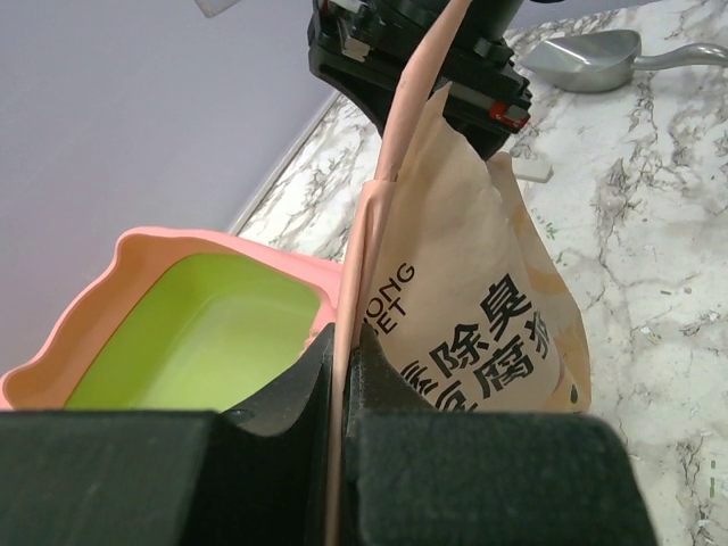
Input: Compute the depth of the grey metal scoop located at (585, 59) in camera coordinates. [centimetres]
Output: around 52 centimetres
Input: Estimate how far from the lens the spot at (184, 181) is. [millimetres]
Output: around 652 millimetres
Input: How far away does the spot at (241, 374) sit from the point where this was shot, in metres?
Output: around 0.50 metres
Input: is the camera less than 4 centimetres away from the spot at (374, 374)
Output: no
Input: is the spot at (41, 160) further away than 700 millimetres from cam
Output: no
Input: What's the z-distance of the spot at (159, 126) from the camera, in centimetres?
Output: around 61 centimetres
